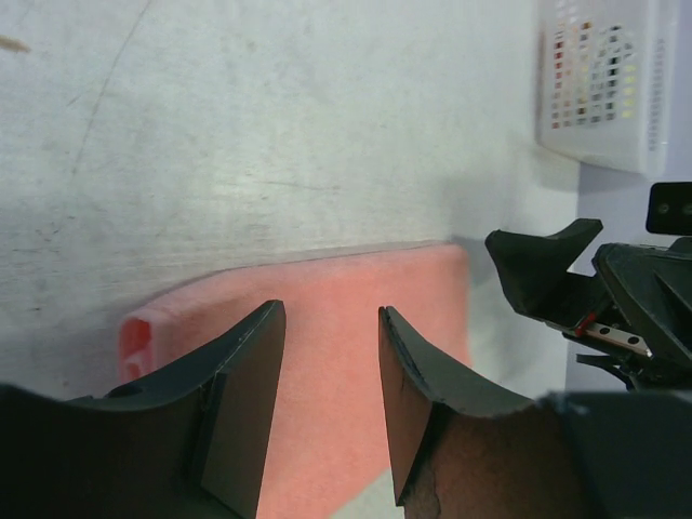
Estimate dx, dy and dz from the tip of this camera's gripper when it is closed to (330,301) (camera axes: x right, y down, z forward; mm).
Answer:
(-2, 1, 57)

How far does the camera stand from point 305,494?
0.698 feet

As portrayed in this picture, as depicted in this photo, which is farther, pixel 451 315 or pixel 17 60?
pixel 451 315

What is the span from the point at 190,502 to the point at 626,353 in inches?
11.79

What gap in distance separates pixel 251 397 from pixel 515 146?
414mm

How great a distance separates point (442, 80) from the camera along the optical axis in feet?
1.021

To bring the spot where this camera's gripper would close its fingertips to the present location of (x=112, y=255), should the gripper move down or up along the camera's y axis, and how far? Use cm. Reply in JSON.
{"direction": "up", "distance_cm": 2.0}

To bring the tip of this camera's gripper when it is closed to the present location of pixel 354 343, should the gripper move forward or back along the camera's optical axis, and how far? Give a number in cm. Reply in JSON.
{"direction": "forward", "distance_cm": 7.4}

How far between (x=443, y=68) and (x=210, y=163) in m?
0.216

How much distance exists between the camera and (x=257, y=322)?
0.394ft

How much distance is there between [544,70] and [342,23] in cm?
33.3

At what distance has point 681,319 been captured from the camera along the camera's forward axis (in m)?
0.235

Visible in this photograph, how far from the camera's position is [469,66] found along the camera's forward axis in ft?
1.123

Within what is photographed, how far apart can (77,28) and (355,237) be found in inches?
6.17

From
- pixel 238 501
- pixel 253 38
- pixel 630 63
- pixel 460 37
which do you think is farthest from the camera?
pixel 630 63

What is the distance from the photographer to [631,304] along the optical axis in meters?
0.229

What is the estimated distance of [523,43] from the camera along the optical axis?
0.431 m

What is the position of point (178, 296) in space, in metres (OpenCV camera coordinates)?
(-0.061, 0.012, 0.156)

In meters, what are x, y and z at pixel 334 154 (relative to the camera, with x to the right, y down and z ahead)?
(-0.005, -0.059, 0.227)

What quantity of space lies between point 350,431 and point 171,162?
0.163m

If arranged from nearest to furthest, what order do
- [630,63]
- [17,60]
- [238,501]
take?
1. [238,501]
2. [17,60]
3. [630,63]

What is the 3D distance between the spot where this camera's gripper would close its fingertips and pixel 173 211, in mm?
71

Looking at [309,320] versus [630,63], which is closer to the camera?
[309,320]

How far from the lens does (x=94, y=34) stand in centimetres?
13.6

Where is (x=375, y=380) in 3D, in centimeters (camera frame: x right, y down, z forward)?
(1.8, 6.6, 24.2)

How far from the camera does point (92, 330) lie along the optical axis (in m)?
0.142

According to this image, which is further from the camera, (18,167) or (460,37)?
(460,37)
